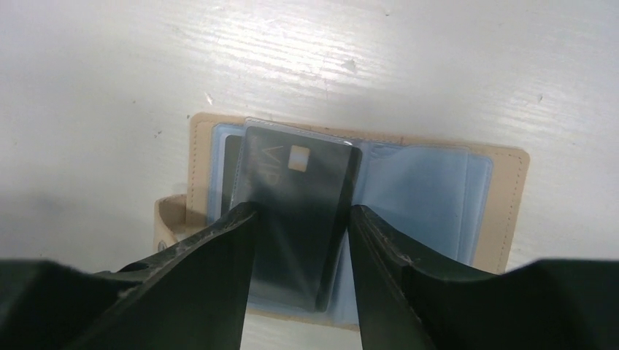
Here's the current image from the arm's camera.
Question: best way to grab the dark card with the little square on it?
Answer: Pinch it gently by its edges

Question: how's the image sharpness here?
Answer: A bit soft and blurry

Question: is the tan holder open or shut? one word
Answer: Open

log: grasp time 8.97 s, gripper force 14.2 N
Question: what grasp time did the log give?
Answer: The grasp time was 8.97 s.

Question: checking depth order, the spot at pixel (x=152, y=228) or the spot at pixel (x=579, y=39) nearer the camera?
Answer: The closer one is the spot at pixel (x=579, y=39).

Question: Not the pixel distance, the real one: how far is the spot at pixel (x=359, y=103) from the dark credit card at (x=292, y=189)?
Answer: roughly 5.1 cm

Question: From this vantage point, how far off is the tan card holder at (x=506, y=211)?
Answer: Roughly 15.2 cm.

